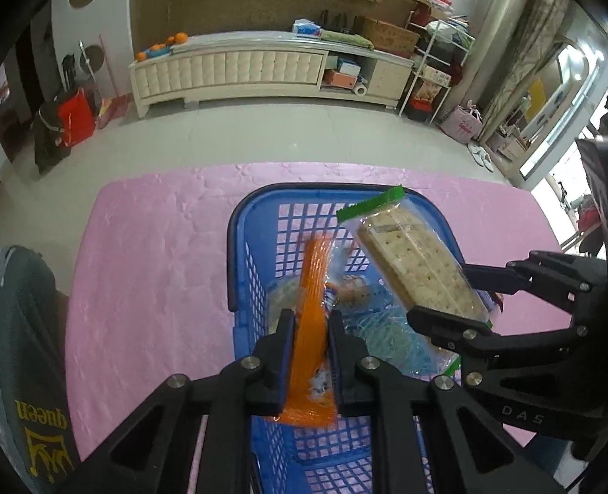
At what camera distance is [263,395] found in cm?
6.4

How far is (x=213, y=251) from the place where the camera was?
0.28 m

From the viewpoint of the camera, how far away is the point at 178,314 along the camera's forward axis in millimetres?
238

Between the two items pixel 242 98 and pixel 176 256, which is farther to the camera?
pixel 242 98

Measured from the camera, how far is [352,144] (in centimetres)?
113.6

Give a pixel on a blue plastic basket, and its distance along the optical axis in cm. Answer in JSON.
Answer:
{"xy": [235, 232], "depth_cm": 16.1}

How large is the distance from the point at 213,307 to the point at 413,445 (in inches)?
9.70

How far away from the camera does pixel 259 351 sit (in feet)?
0.28

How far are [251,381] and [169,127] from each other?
1379mm

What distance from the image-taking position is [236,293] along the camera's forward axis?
0.14 m

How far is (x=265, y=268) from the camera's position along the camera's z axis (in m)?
0.23

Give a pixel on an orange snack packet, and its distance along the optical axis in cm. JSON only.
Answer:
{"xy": [312, 295], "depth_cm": 11.0}

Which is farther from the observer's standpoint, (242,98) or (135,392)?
(242,98)

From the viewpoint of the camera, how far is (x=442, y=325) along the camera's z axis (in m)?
0.11

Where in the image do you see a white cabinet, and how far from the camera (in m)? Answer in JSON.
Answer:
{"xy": [228, 73], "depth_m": 1.038}

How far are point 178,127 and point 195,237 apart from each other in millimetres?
1112

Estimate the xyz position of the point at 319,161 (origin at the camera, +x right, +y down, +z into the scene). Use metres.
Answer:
(0.069, -0.382, 1.035)

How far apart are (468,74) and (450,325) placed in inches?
73.98

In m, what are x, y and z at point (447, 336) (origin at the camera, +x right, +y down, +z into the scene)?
(0.071, 0.044, 0.100)

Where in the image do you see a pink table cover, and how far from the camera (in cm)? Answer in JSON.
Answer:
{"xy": [148, 264], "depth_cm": 26.0}

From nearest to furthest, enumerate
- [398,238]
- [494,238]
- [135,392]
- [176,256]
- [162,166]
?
[398,238] < [135,392] < [176,256] < [494,238] < [162,166]
